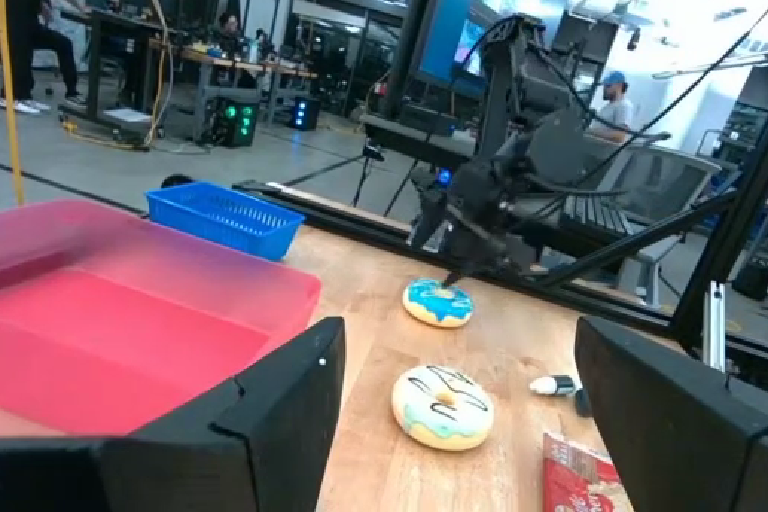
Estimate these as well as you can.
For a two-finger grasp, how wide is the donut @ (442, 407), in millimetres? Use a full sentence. Side to side, the width of the donut @ (442, 407) is about 80 mm.
